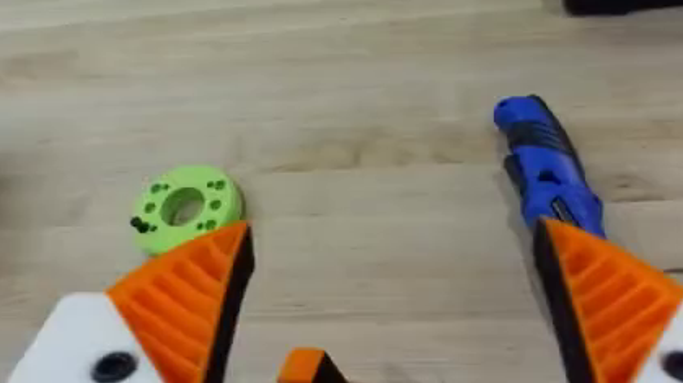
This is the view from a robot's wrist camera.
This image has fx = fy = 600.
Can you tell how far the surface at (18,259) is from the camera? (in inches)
21.0
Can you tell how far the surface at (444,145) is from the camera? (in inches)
19.9
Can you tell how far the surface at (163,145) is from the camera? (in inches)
22.6
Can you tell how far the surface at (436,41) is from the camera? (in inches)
22.8
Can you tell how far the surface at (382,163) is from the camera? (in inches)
20.1
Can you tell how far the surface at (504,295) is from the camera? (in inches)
16.6
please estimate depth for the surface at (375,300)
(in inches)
17.4
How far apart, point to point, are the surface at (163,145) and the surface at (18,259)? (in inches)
6.2
